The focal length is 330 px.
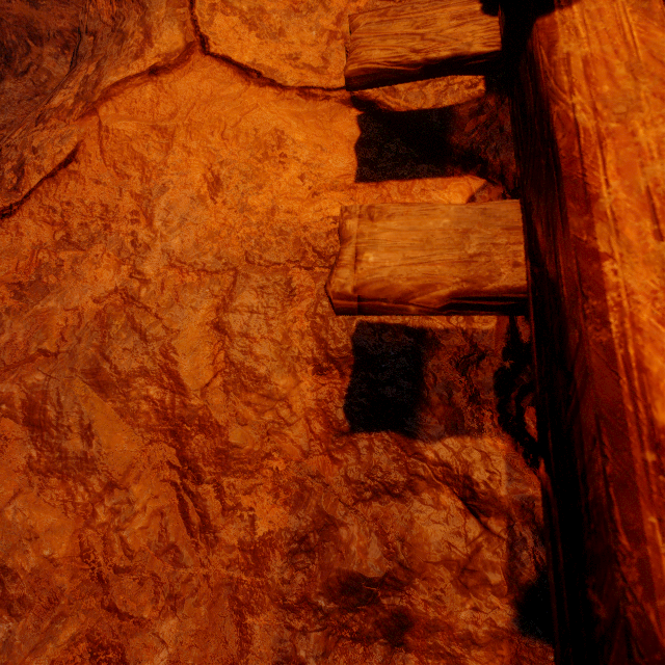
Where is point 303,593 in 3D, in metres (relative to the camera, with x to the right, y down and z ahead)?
(-0.08, 0.75, 0.96)

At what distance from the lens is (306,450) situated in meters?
1.05

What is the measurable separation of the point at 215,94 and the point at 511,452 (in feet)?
5.58

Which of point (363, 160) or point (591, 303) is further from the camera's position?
point (363, 160)

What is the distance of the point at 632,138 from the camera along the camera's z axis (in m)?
0.47

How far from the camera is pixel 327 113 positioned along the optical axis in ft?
4.30

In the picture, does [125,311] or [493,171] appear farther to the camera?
[125,311]

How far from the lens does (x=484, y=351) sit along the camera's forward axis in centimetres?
100

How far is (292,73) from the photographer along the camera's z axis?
1.36 m

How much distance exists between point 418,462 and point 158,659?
917 millimetres

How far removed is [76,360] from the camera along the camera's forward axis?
116 centimetres

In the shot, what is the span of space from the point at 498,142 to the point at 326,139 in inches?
24.0

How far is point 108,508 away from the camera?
106cm

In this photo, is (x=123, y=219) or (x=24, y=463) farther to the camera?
(x=123, y=219)

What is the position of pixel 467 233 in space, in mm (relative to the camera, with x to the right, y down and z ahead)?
(274, -202, 678)

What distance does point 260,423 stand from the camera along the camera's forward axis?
106 centimetres

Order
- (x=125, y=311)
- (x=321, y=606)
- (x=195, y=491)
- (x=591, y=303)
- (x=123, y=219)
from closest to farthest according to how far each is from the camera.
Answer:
1. (x=591, y=303)
2. (x=321, y=606)
3. (x=195, y=491)
4. (x=125, y=311)
5. (x=123, y=219)

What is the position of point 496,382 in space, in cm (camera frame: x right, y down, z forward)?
(48, 15, 97)

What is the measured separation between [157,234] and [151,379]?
1.80 feet

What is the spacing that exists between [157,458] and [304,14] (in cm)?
192

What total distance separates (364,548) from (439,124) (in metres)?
1.43

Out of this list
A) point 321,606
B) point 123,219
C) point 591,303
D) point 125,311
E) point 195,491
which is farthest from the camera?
point 123,219

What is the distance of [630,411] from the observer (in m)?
0.38
